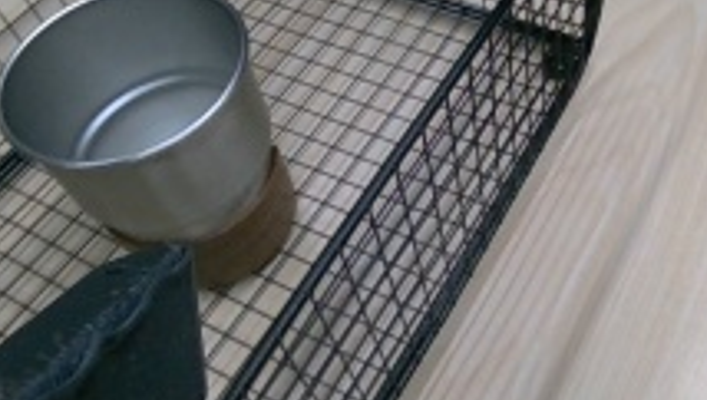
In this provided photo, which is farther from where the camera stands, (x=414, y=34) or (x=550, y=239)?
(x=414, y=34)

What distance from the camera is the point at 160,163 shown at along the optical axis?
0.705 ft

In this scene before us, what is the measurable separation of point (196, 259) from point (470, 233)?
4.06 inches

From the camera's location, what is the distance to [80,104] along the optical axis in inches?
10.57

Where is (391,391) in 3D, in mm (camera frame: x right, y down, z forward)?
(14, 68, 251)

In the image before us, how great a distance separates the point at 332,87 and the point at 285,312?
19.5 cm

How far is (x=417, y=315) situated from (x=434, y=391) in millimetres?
30

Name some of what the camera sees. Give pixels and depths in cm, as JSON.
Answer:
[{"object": "cup", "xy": [143, 107], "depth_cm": 28.8}]

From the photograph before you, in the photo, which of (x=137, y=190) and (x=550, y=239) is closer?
(x=137, y=190)

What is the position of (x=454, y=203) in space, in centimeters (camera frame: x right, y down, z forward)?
(4.3, 0.1, 29.7)

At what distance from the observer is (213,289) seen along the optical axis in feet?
0.952

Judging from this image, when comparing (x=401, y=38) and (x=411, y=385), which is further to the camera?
(x=401, y=38)

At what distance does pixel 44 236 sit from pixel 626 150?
251 mm

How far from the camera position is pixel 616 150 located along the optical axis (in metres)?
0.300

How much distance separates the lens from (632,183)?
28.9cm

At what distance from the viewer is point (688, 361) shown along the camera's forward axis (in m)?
0.243

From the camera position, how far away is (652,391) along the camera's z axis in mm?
240

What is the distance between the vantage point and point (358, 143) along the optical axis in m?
0.321
